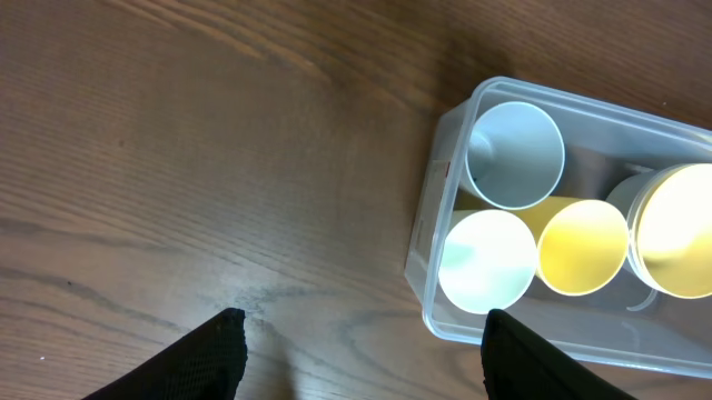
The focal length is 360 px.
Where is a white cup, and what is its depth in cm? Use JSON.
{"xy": [491, 256], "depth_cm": 26.6}
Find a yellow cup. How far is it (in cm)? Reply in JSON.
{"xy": [580, 228], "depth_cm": 28.2}
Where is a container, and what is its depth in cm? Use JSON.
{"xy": [651, 337], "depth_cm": 37.7}
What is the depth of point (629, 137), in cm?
29.7
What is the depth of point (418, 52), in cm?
33.0
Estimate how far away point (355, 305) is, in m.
0.344
